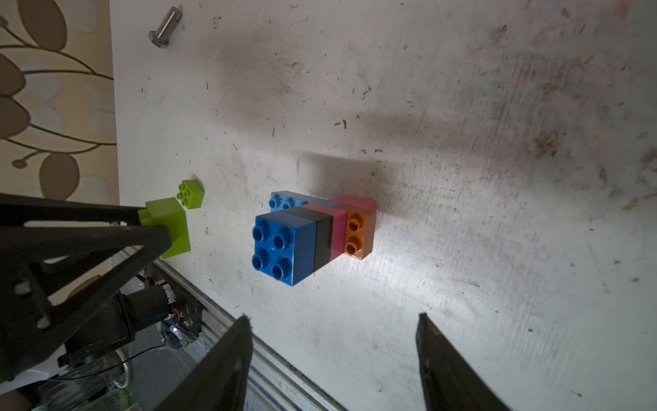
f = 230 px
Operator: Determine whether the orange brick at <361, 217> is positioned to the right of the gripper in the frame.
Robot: yes
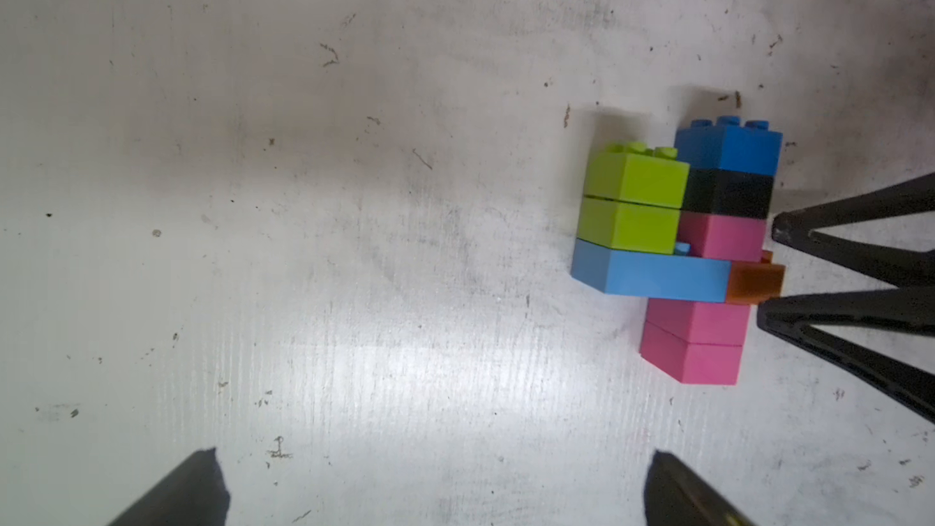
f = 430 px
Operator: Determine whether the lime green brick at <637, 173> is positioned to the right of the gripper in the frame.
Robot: yes
